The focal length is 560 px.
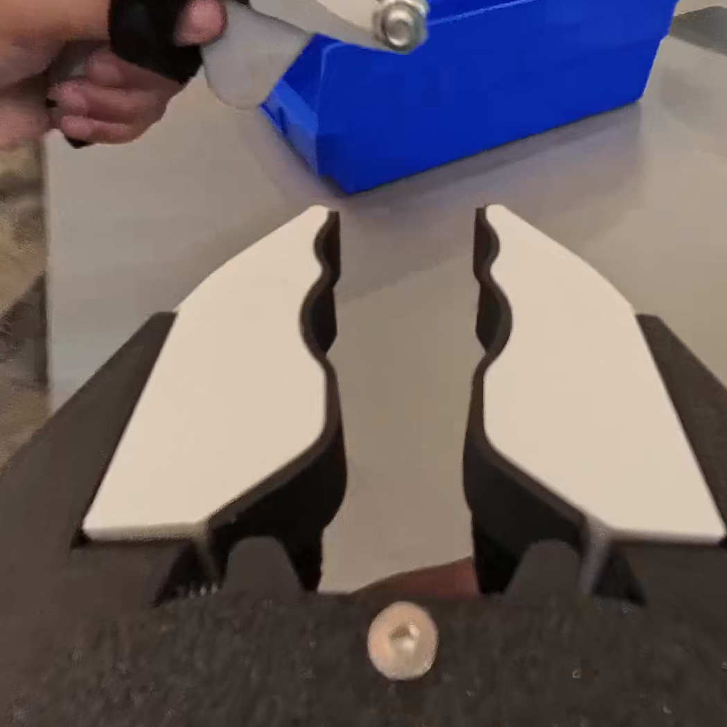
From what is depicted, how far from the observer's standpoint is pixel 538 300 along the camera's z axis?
94 mm

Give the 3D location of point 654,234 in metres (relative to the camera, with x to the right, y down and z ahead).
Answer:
(0.170, -0.077, 0.303)

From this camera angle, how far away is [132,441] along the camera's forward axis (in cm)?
7.7

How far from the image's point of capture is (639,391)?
0.078m

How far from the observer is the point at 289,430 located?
0.254 ft

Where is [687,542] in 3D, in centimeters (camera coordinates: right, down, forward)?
(3.6, 1.9, 6.3)

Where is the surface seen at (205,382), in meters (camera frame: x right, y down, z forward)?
(-0.022, 0.001, 0.084)

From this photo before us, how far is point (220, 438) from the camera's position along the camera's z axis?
0.252 ft

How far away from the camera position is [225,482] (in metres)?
0.072

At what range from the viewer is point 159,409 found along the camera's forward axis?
0.081 meters

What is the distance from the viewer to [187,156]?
1.349 ft

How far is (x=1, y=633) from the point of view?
2.45 inches
